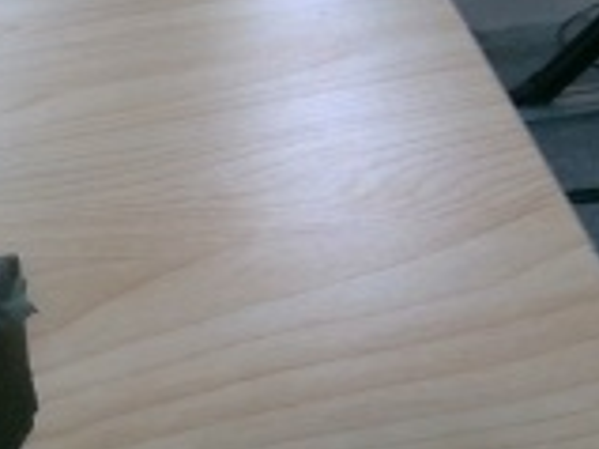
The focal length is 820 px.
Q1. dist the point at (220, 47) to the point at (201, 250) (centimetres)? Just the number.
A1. 11.3

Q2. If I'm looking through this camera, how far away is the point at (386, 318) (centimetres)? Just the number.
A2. 18.8

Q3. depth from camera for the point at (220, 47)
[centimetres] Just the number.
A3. 29.9

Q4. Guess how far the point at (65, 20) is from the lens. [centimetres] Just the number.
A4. 33.3

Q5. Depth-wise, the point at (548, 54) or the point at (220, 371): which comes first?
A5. point at (220, 371)

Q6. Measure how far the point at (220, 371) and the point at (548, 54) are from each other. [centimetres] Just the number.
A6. 149.0

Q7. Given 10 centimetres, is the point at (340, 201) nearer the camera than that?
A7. no

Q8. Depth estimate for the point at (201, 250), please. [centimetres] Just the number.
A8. 21.2

